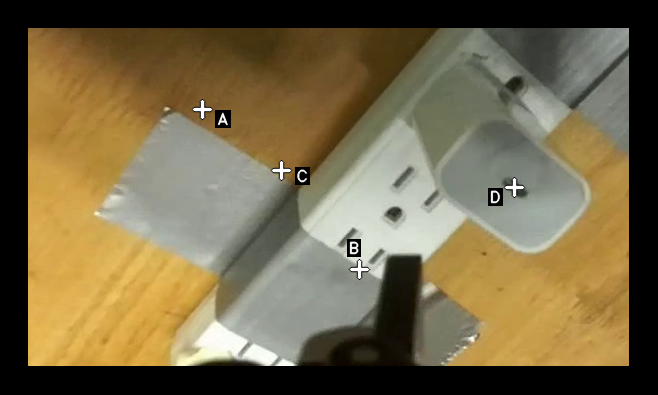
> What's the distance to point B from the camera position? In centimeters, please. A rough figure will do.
About 26 cm from the camera.
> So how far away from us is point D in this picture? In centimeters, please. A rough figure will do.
Close to 18 cm.
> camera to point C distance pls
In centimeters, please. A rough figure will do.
Around 27 cm.
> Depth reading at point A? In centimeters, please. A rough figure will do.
Close to 26 cm.
